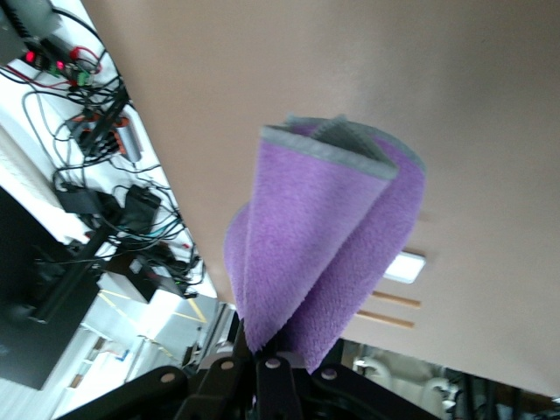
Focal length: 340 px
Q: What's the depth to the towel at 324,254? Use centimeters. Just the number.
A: 12.9
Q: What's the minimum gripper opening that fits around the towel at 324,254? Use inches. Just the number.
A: 2.7
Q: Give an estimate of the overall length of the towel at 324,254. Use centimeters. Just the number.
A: 9.8
